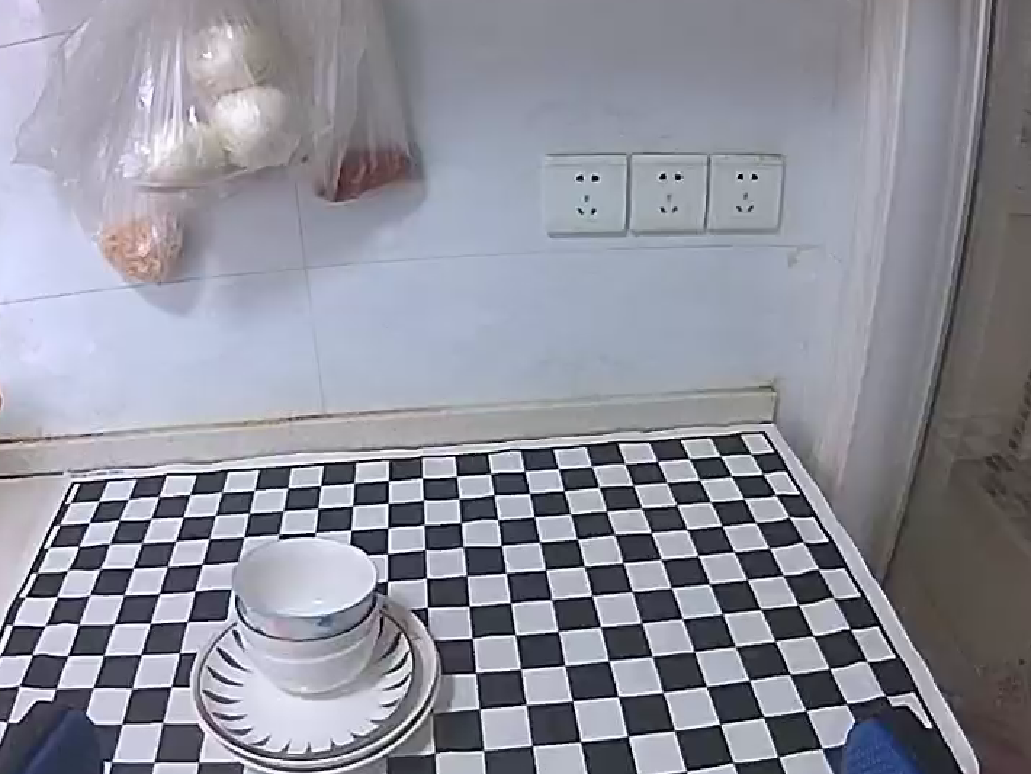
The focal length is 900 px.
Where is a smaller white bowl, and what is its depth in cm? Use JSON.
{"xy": [333, 664], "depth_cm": 68.5}
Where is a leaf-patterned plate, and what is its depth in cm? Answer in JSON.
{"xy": [310, 736], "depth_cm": 67.9}
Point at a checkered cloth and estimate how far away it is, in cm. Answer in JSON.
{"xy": [664, 638], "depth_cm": 79.1}
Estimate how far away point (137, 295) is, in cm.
97.0
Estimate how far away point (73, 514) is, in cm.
99.2
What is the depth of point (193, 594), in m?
0.865
